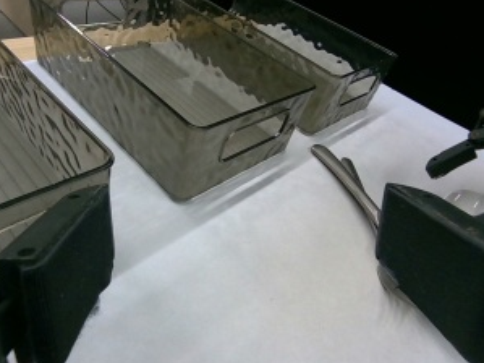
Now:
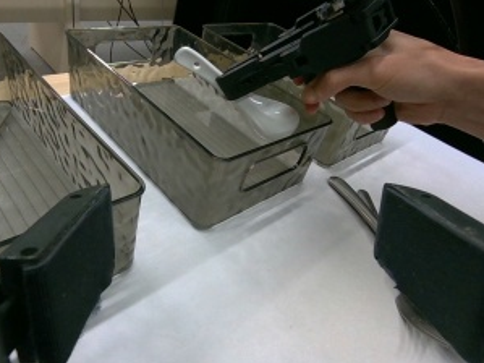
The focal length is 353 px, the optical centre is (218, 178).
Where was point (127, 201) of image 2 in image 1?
[96, 174]
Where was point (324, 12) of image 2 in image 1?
moved
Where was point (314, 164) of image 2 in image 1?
[297, 132]
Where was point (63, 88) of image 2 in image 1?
[30, 52]
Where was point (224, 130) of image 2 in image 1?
[203, 97]
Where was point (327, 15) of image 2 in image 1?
moved
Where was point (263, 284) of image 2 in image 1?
[243, 257]
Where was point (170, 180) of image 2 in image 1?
[146, 151]
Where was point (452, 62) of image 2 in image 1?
moved
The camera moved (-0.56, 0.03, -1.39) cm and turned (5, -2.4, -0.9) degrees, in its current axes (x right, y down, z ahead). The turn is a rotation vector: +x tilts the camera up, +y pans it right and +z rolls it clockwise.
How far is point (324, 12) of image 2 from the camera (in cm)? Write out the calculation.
In image 1: it moved, so can't triangulate
Depth ≈ 25.7 cm
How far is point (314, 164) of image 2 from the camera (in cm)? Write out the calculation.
In image 1: (297, 132)
Lens distortion: small
With the camera's turn undone = (297, 132) rotated by (-5, 2.4, 0.9) degrees = (313, 164)
Disparity in x = 313 − 314 = -1 px, too small to triangulate
Depth ≈ 41.7 cm
